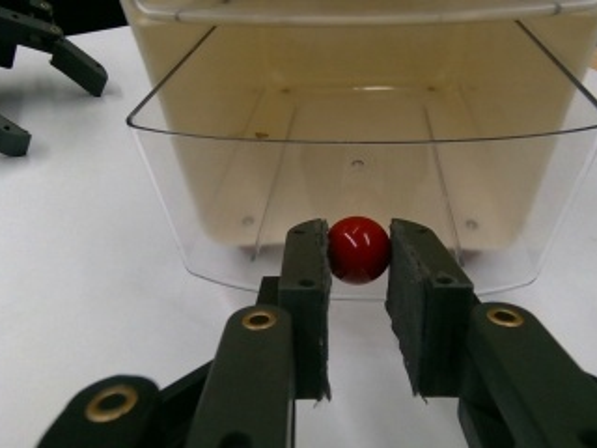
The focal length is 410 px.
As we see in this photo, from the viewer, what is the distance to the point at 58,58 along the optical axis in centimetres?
30.4

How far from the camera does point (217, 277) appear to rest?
0.179 meters

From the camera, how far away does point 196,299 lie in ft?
0.566

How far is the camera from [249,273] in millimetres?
173

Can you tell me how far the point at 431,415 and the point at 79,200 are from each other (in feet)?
0.672

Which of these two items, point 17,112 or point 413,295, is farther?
point 17,112

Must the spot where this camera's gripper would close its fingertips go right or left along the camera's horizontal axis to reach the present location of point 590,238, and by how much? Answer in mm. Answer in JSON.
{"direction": "right", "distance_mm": 119}

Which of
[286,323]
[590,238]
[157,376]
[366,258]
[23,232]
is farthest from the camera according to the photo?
[23,232]

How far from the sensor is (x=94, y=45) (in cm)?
40.3

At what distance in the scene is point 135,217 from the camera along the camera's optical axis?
0.704 ft

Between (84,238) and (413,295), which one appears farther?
(84,238)

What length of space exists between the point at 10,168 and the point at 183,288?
16.0 centimetres

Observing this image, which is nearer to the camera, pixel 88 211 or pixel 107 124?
pixel 88 211

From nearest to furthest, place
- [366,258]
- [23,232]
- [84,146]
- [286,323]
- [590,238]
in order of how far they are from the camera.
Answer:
[286,323] < [366,258] < [590,238] < [23,232] < [84,146]

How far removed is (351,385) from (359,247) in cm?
6.4

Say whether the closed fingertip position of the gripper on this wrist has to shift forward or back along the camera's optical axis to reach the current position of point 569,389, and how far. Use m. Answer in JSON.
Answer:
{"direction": "back", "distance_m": 0.061}

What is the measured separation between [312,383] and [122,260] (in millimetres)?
145

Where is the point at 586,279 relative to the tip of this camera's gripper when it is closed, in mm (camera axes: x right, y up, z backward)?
(105, -17, -50)

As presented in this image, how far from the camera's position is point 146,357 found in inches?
6.09

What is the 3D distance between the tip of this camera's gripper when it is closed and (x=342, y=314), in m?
0.056

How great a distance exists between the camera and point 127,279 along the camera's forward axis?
0.602ft

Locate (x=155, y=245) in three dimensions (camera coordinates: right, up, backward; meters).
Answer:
(-0.068, -0.010, -0.198)

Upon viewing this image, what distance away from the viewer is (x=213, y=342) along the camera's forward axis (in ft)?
0.515

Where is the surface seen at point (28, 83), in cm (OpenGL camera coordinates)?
(-22.4, 11.7, -34.9)

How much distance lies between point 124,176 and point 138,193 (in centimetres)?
2.1

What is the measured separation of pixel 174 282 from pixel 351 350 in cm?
8.3

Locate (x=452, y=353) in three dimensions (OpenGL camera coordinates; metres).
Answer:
(0.029, -0.025, -0.075)
